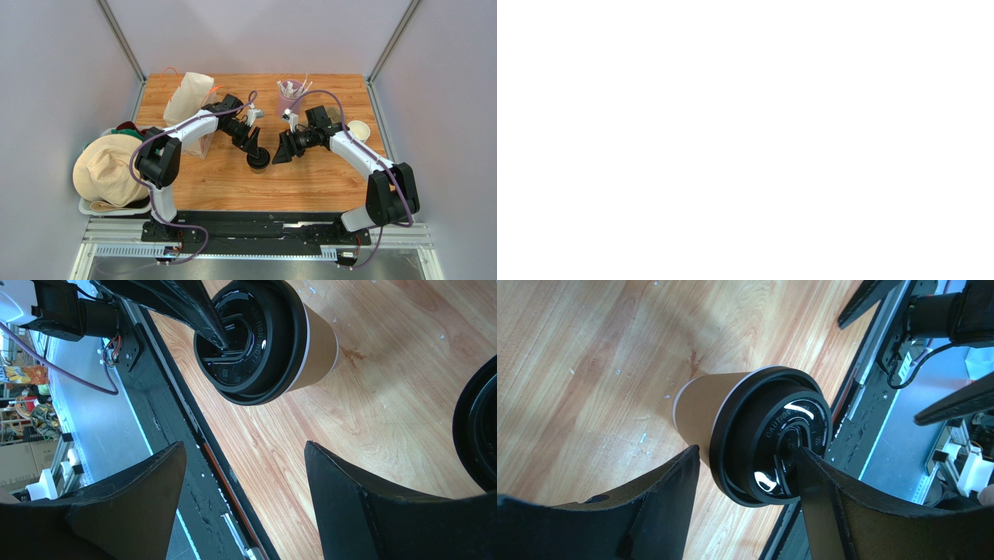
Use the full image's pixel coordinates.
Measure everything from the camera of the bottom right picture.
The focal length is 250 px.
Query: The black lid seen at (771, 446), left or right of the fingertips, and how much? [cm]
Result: Estimate: 1.3cm right.
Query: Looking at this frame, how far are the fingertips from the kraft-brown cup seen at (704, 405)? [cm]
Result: 4.0cm, roughly.
